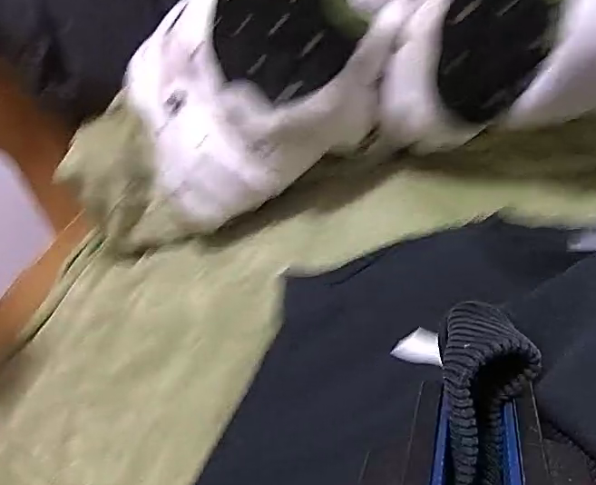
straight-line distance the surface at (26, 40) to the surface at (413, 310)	572 mm
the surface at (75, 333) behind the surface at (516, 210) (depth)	186 mm
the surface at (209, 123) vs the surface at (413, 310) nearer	the surface at (413, 310)
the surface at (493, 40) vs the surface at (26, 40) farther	the surface at (26, 40)
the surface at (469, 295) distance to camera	361 mm
